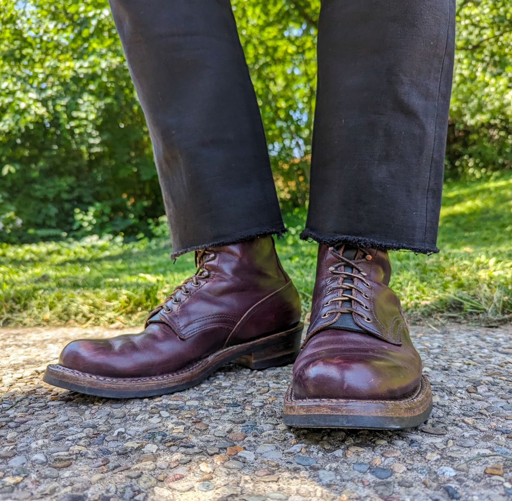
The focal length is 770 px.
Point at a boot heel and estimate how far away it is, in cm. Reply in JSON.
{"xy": [274, 351], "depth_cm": 90.7}
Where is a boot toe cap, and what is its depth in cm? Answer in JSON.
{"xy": [353, 371], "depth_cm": 69.7}
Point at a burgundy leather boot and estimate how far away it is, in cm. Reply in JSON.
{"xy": [196, 328], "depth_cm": 84.7}
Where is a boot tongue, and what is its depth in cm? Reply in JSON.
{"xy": [347, 317], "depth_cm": 75.6}
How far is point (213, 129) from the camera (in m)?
0.85
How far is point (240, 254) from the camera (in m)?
0.88
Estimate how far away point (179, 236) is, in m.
0.90
